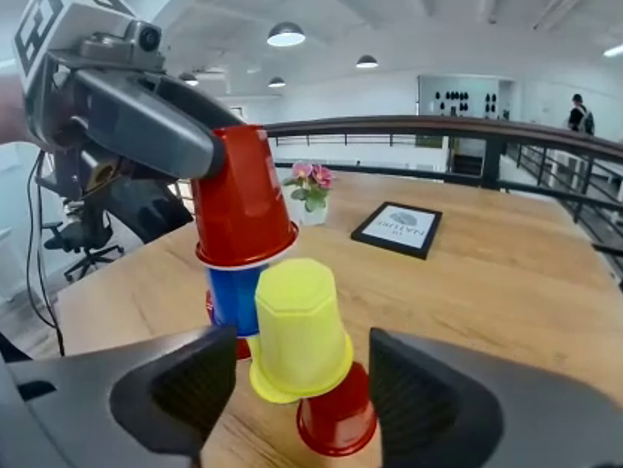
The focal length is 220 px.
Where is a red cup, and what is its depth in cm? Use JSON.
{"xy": [244, 225], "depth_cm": 11.3}
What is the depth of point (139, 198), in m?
1.07
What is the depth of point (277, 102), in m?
6.42
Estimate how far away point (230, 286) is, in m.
0.17
